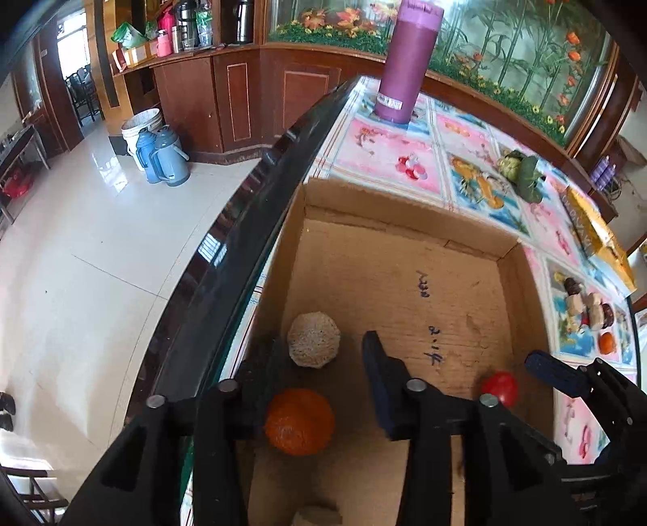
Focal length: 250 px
The tan ball seen at (313, 335) — how wide is it in reality?
0.028 m

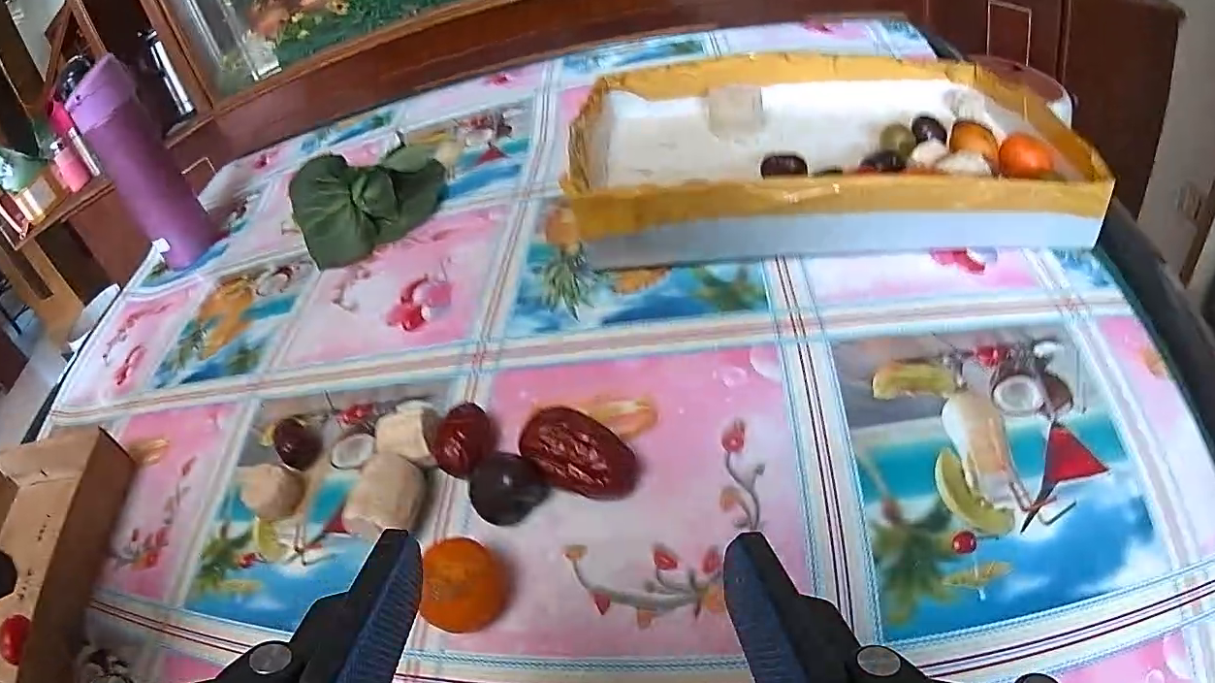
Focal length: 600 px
The wrinkled red date seen at (576, 452) — how wide is it in reality?
0.028 m

